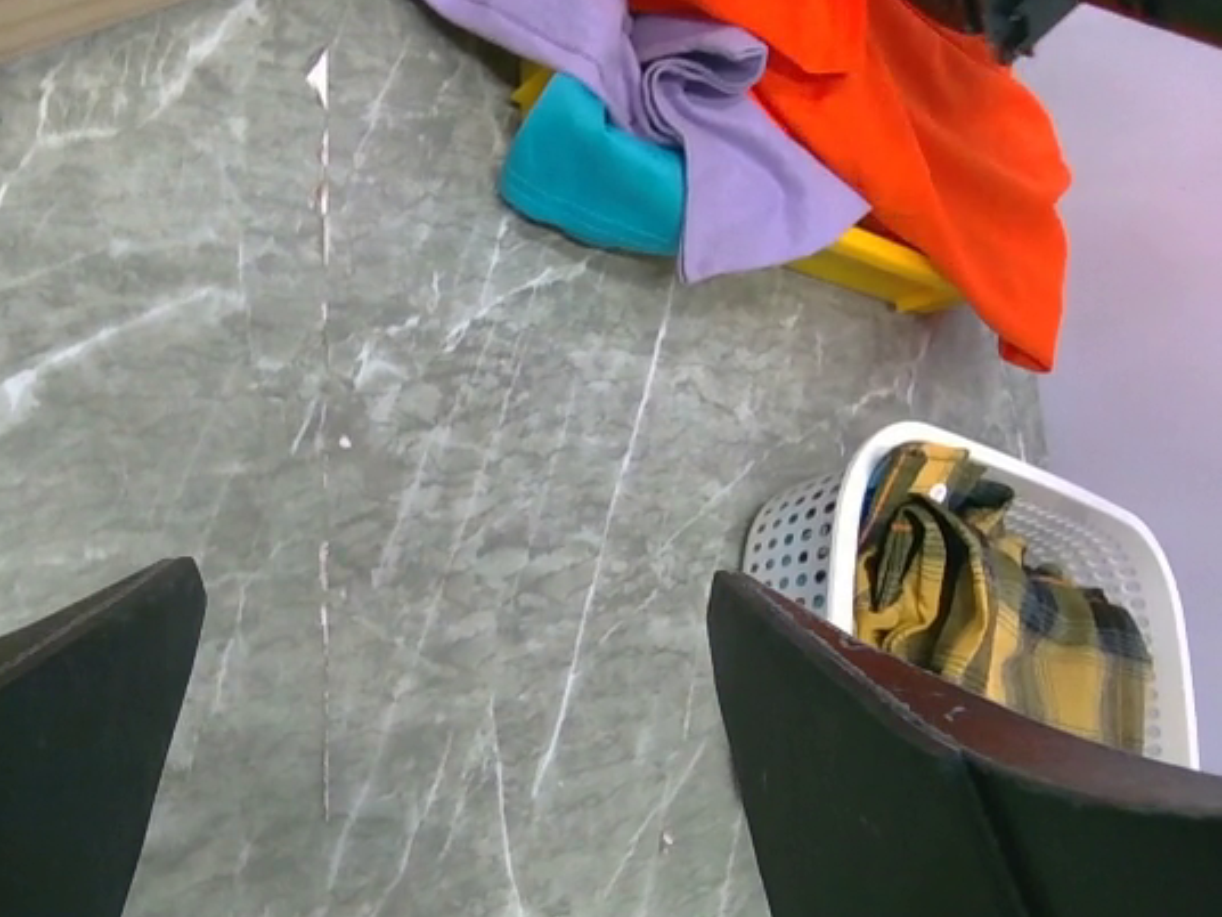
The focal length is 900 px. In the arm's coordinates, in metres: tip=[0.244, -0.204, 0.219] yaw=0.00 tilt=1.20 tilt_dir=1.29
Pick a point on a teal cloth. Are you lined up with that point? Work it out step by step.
Teal cloth: at (580, 176)
Where the gripper would land if lowered vertically: (143, 634)
Offset right in the picture ~ 0.154 m
Offset up in the picture ~ 0.205 m
Picture right, in the arm's axes = (cos(yaw), sin(yaw)) = (cos(0.00), sin(0.00)) = (1.000, 0.000)
Picture up, in the arm's axes = (-sin(yaw), cos(yaw)) = (0.000, 1.000)
Move = offset right * picture right + offset up * picture up = 0.154 * (1.000, 0.000) + 0.205 * (0.000, 1.000) = (0.154, 0.205) m
Target = tip + move = (0.244, -0.204) + (0.154, 0.205) = (0.398, 0.001) m
Distance to move = sqrt(0.154**2 + 0.205**2) = 0.256 m
Lined up (within 0.02 m)? 0.256 >= 0.02, so no
